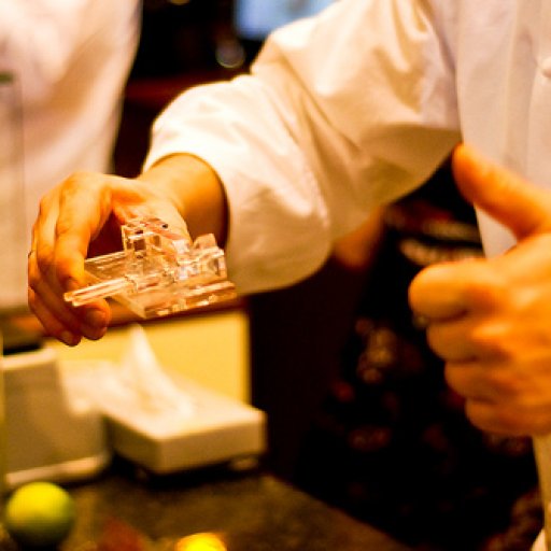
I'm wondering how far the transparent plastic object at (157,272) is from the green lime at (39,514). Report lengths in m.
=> 0.32
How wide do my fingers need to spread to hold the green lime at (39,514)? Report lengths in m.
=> 0.06
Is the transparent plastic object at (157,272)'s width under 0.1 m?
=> yes
